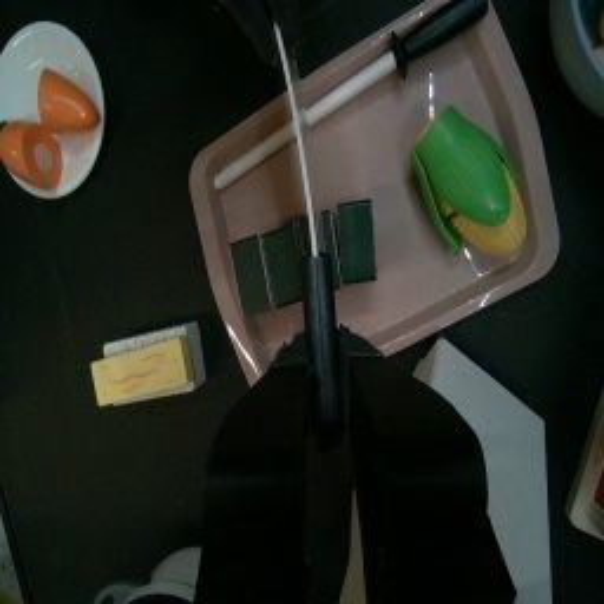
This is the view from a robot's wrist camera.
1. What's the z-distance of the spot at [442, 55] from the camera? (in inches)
Approximately 9.2 inches.
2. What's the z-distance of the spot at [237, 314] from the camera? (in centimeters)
About 26.3 centimeters.
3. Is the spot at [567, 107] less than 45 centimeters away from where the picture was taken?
Yep
